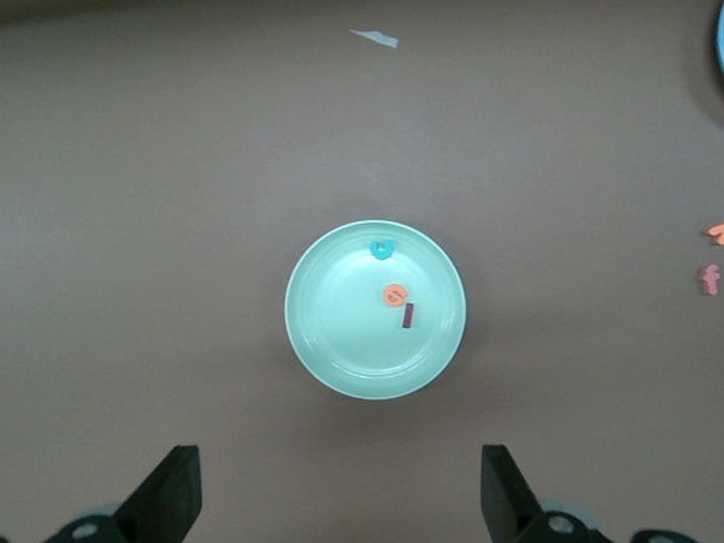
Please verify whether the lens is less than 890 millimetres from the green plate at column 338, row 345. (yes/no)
Yes.
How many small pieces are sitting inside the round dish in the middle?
Three pieces.
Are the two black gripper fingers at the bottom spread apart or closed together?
They are spread wide apart.
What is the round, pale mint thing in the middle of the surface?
It is a plate.
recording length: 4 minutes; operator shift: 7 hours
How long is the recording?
4 minutes
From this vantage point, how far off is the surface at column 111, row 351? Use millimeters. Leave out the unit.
564
